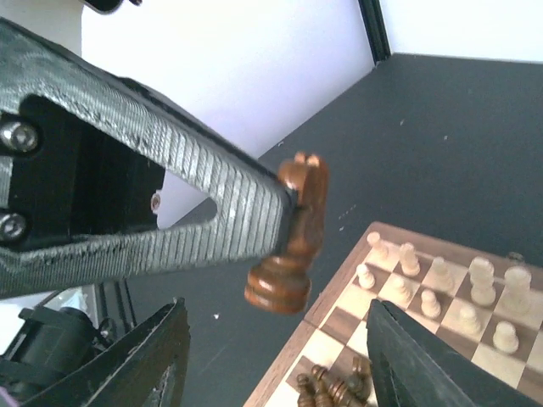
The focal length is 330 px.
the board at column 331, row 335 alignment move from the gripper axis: Right: 5.6 cm; down: 18.3 cm.
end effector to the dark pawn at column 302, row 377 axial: 12.6 cm.
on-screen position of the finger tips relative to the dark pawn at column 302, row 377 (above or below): Above.
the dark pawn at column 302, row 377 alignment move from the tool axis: Right: 2.6 cm; down: 19.6 cm.
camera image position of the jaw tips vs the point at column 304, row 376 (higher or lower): Higher.
